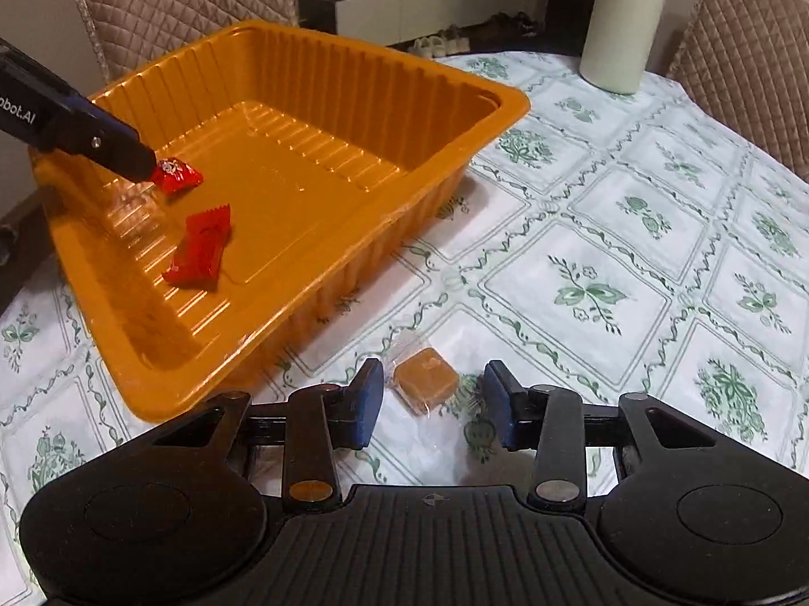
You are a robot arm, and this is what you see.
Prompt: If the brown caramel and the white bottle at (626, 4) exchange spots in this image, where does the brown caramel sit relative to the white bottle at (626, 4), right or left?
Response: right

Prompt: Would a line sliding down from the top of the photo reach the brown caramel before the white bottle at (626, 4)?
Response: no

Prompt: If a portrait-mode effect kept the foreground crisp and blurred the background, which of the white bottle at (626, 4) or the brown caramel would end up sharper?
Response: the brown caramel

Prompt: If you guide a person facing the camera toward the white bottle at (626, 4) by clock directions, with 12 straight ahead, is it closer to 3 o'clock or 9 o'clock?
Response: 9 o'clock

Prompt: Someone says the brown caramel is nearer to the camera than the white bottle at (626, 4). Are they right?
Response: yes

